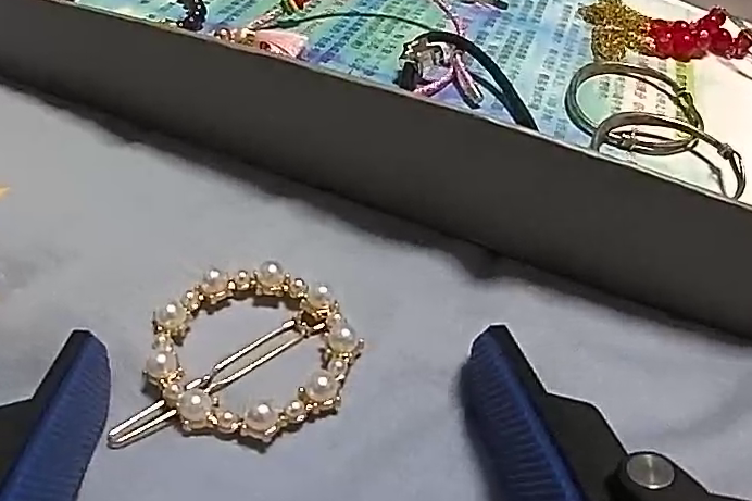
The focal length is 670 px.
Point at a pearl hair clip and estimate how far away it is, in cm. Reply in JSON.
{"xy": [191, 403], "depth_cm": 11.5}
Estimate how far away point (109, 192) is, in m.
0.159
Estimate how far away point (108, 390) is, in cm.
11.9
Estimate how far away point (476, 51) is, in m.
0.200
